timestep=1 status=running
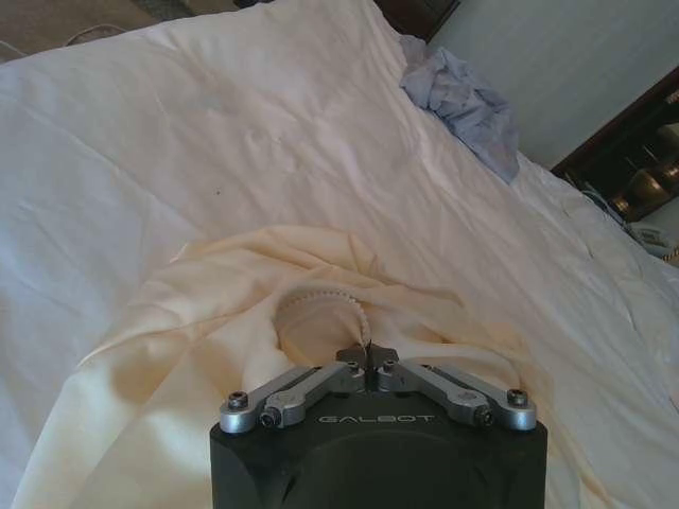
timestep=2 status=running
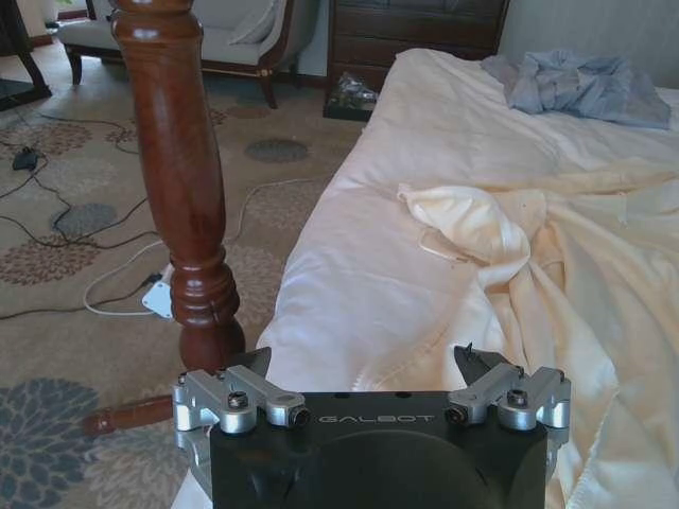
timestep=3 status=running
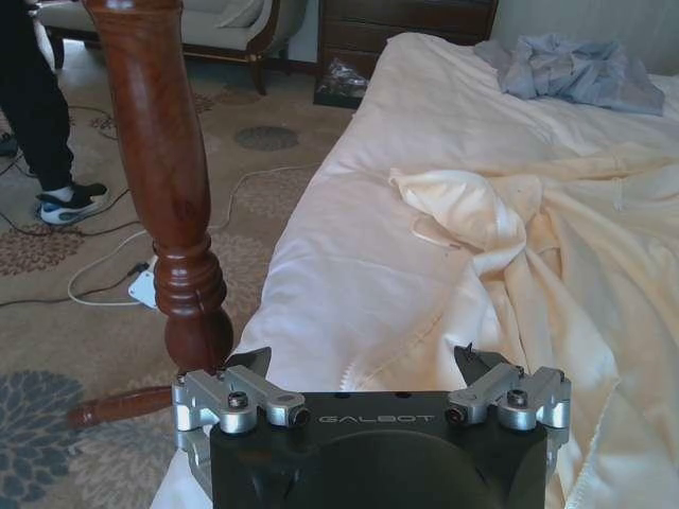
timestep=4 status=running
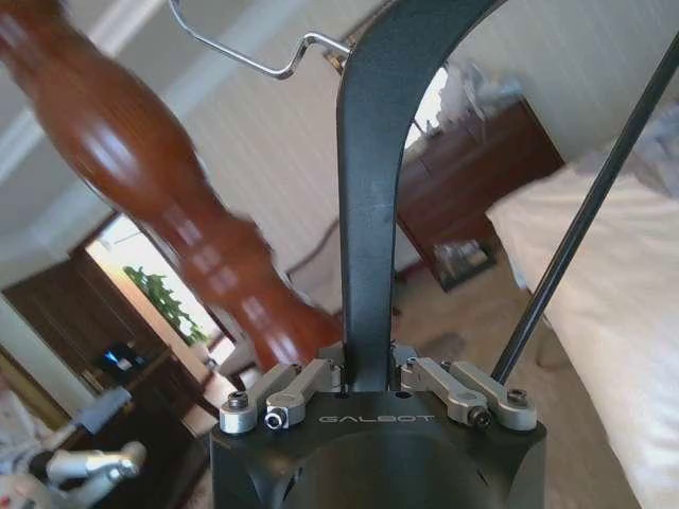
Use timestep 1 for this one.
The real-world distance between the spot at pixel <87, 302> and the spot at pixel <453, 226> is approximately 20.4 in.
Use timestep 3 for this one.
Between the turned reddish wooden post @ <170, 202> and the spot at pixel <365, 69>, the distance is 109.9 in.
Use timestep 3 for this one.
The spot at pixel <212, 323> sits 25.2 in from the camera.
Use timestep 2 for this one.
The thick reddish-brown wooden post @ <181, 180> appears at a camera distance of 19.6 in.
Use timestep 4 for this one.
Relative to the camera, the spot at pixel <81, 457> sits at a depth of 66.7 in.
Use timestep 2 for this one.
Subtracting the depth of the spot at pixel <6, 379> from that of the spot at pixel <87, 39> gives 75.1 in.
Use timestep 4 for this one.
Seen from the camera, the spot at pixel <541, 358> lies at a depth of 66.8 in.
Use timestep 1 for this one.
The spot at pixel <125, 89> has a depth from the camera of 13.3 in.
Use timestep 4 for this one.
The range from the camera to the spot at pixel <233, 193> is 148.4 in.
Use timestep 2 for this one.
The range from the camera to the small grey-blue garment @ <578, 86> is 39.5 in.
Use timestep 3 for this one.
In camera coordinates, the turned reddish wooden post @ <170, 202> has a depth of 19.8 in.
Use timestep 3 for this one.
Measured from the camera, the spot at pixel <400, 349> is 13.2 in away.
